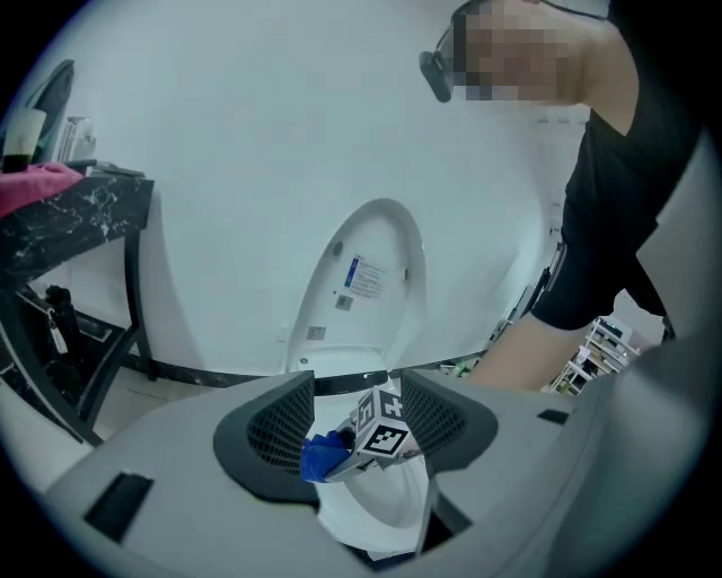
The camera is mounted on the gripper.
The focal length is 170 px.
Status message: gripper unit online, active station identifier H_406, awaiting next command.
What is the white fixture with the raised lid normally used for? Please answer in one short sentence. It is a toilet, which is used for disposing of human waste.
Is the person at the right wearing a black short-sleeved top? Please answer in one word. Yes
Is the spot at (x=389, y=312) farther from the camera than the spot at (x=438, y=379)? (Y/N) Y.
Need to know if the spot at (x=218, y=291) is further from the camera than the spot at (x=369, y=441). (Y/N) Y.
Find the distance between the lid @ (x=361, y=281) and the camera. Roughly 487 mm.
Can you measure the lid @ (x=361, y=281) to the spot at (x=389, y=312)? Roughly 166 mm.
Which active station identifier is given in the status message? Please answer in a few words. H_406
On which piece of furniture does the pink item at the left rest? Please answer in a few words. On the dark marble-patterned table.
